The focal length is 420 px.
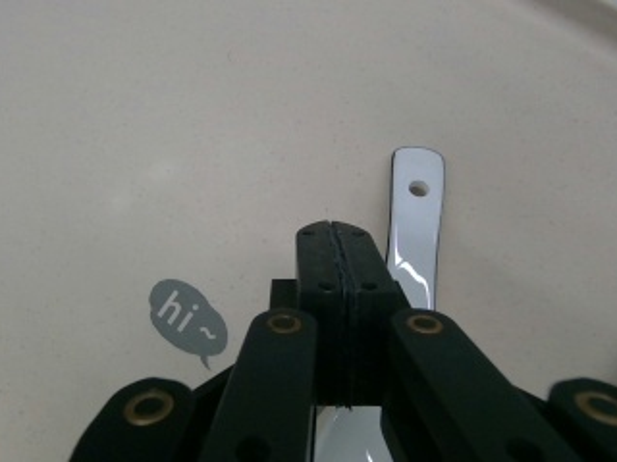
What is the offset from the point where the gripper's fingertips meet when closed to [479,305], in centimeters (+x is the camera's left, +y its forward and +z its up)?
(-4.8, 1.8, -1.6)

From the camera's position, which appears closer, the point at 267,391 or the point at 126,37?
the point at 267,391

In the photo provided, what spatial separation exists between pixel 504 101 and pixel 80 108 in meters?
0.163

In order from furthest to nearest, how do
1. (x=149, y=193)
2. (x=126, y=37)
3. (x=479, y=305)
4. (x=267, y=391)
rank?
(x=126, y=37)
(x=149, y=193)
(x=479, y=305)
(x=267, y=391)

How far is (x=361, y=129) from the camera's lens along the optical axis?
153 mm

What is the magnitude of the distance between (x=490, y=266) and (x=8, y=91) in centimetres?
20.0

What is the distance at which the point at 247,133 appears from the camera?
6.13 inches

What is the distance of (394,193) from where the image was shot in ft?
0.473

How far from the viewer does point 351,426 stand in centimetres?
10.6

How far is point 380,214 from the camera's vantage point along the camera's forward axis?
0.142 m

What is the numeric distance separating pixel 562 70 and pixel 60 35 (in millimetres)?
203

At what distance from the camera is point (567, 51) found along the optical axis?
0.157 m

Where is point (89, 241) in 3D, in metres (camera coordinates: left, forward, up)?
(0.078, 0.147, -0.004)

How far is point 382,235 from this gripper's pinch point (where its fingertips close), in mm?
34

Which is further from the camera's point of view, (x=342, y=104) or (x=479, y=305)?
(x=342, y=104)

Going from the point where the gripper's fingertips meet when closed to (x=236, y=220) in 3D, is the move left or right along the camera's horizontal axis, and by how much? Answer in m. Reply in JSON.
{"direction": "left", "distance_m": 0.030}

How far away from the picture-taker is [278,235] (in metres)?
0.143

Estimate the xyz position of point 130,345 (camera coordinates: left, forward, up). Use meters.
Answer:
(0.058, 0.134, -0.037)

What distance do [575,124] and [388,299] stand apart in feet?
0.386

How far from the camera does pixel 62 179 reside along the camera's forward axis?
155 mm

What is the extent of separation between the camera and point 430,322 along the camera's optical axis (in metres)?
0.072

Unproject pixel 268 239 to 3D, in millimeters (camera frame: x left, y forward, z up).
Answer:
(13, 142, -3)

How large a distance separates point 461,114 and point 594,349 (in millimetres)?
86

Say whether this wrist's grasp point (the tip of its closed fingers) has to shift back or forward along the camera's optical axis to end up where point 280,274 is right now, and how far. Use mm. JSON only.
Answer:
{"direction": "forward", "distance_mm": 26}

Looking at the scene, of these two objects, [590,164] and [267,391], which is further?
[590,164]

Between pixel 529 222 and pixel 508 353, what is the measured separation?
43 mm

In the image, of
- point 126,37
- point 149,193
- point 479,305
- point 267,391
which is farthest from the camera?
point 126,37
